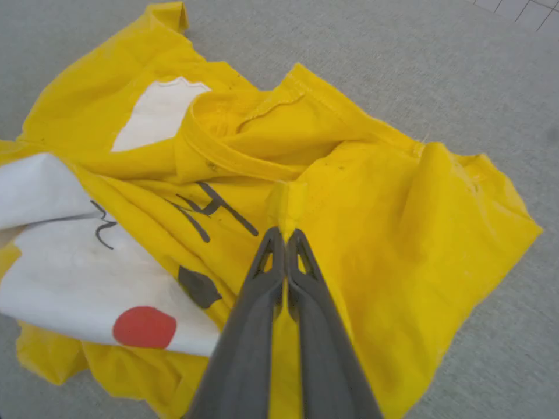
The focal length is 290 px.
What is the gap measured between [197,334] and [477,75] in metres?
0.230

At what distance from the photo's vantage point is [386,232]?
0.453 feet

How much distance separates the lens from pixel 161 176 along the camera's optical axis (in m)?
0.157

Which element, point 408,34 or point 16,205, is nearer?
point 16,205

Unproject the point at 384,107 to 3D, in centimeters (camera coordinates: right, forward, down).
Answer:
(6.5, 17.8, -6.3)

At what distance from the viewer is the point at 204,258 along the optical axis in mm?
133

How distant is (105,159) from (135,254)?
61 mm

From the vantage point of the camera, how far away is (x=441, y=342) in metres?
0.111

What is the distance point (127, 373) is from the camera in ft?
0.412

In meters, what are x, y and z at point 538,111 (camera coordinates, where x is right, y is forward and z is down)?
(0.164, 0.178, -0.062)

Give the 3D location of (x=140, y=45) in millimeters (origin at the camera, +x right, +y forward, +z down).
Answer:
(-95, 189, -112)

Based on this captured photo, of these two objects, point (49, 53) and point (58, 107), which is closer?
point (58, 107)

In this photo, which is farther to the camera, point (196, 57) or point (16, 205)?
point (196, 57)

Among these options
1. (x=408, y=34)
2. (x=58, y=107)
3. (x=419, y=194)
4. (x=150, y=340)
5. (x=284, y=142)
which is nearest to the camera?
(x=150, y=340)

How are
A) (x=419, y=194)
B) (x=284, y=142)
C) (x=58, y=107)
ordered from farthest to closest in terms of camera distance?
(x=58, y=107)
(x=284, y=142)
(x=419, y=194)

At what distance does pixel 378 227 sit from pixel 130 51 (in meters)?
0.195

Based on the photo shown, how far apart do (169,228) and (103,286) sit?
38 millimetres

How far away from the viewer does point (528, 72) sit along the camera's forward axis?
0.194m

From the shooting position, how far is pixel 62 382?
13.0cm

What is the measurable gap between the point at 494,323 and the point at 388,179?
0.265 feet

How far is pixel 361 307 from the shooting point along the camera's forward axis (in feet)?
0.412

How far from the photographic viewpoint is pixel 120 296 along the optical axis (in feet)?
0.368

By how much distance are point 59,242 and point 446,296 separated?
0.565 ft
